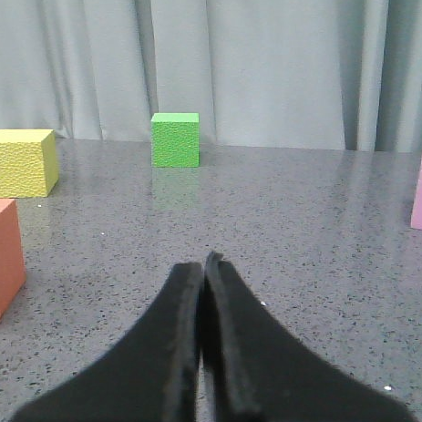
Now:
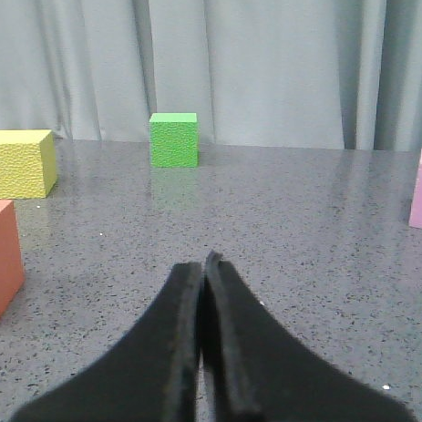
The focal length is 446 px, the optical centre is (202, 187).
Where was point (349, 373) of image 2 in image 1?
[350, 373]
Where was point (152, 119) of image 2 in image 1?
[154, 119]
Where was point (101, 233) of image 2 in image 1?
[103, 233]
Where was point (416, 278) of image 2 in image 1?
[418, 279]
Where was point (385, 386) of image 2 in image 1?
[387, 387]
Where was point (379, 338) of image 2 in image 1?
[381, 339]
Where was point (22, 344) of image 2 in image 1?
[23, 343]
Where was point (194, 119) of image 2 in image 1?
[196, 119]
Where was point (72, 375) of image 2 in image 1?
[73, 374]
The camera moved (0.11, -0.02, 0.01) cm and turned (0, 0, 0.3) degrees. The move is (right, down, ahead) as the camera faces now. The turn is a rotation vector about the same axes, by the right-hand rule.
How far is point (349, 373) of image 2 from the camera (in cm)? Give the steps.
In image 1: (350, 373)
Lens distortion: small
Corrected for the turn = (350, 373) rotated by (0, 0, -0.3) degrees = (351, 372)
Disparity in x = 351 - 349 = 2 px, too small to triangulate
Estimated depth ≈ 23.2 cm
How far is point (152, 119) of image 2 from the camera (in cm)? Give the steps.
In image 1: (154, 119)
Lens distortion: small
Corrected for the turn = (154, 119) rotated by (0, 0, -0.3) degrees = (154, 119)
Disparity in x = 154 - 152 = 2 px, too small to triangulate
Estimated depth ≈ 56.9 cm
